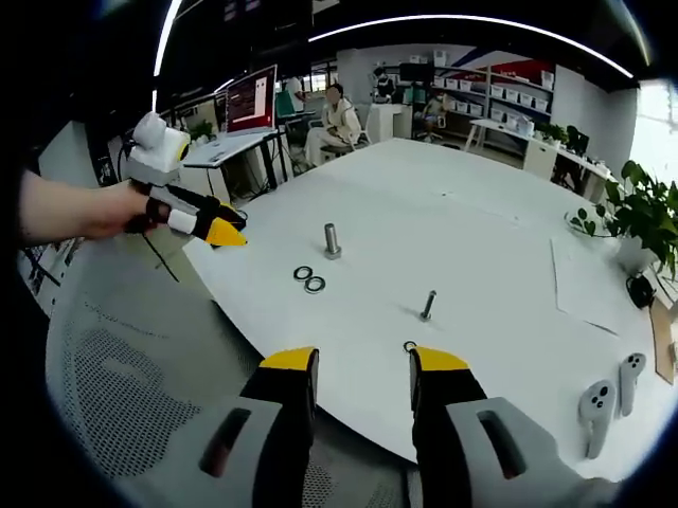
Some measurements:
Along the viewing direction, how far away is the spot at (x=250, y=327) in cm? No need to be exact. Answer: about 31 cm
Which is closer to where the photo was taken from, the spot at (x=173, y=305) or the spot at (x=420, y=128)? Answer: the spot at (x=173, y=305)
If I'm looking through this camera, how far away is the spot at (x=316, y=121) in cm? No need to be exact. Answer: about 326 cm
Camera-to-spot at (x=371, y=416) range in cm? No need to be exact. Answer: about 21 cm
